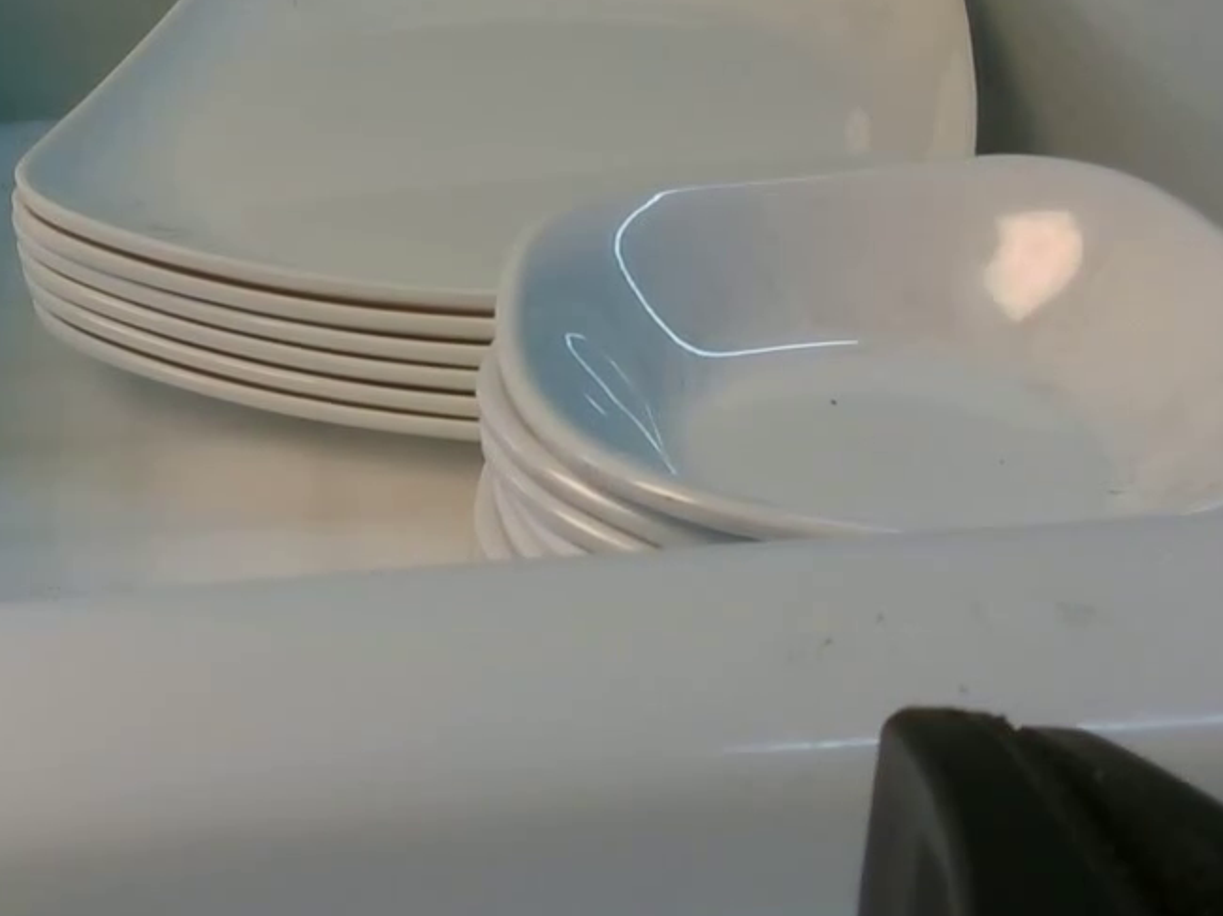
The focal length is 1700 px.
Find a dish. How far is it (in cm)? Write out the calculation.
Pixel: (390, 91)
Edges: (73, 110), (974, 122)
Apparent size = √((974 − 73)² + (122 − 110)²) = 901 px
True size ≈ 23.9 cm
Depth = focal length × true size / apparent size = 1700 × 23.9 / 901 = 45.1 cm
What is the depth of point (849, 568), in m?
0.152
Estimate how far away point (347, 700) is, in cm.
13.5
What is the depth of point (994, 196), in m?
0.304
